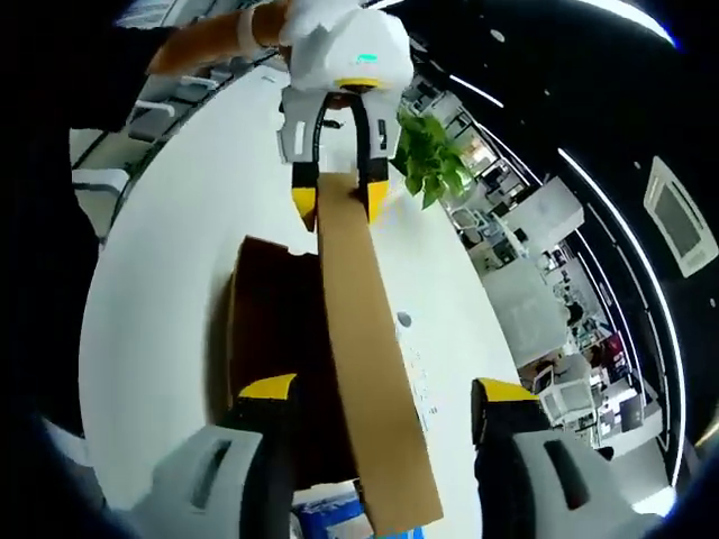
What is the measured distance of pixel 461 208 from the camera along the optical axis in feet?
8.884

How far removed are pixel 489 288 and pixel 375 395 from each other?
104.3 centimetres

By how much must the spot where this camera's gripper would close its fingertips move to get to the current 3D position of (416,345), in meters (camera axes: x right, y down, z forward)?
(0.074, 0.100, 0.368)

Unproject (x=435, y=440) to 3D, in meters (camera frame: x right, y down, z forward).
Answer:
(0.115, 0.331, 0.375)

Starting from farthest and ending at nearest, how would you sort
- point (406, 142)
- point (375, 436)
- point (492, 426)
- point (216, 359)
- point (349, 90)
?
1. point (406, 142)
2. point (216, 359)
3. point (349, 90)
4. point (375, 436)
5. point (492, 426)

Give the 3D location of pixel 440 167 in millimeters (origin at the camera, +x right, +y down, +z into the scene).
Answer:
(179, -298, 602)

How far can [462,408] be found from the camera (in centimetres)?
47.3

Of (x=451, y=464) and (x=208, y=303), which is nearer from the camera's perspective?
(x=208, y=303)

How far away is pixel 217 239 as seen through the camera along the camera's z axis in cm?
32.3

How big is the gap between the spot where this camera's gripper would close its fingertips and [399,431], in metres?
0.037

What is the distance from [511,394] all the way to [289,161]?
8.11 inches

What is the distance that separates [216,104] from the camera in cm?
48.1

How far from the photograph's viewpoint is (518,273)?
3.131ft

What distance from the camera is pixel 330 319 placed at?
129 mm

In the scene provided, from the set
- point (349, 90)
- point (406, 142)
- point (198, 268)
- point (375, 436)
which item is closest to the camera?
point (375, 436)

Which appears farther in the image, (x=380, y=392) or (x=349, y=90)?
(x=349, y=90)

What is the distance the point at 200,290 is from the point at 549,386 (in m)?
2.436

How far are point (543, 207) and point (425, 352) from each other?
17.782 ft

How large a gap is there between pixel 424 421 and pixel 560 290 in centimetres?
546.9

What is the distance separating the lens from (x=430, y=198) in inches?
27.33

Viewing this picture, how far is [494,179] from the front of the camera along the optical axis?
15.996 ft

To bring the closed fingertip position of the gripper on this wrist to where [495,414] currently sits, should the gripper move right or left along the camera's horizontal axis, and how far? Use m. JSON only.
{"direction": "right", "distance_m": 0.032}

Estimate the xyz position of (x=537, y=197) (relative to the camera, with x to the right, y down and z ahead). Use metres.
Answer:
(3.617, -1.737, 4.259)

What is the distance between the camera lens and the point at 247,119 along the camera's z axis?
545mm

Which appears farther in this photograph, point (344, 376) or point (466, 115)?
point (466, 115)

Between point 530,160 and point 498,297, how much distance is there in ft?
17.125

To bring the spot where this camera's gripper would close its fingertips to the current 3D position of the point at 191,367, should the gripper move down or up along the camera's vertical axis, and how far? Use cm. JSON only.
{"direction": "down", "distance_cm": 6.1}
